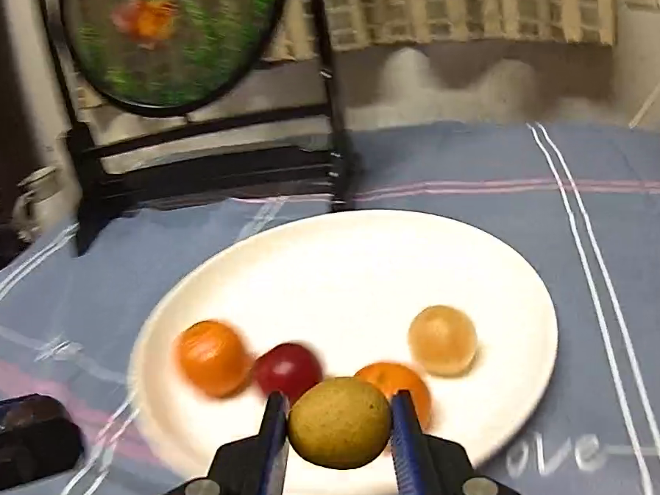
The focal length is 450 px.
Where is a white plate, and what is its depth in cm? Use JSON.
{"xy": [342, 283], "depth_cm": 33.8}
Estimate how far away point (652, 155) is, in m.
0.417
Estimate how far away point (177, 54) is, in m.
0.419
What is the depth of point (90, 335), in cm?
34.4
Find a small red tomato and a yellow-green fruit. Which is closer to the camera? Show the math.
Small red tomato: pixel (289, 369), depth ≈ 22.4 cm
Yellow-green fruit: pixel (338, 426), depth ≈ 10.7 cm
Compare the depths: 10.7 < 22.4
Answer: yellow-green fruit
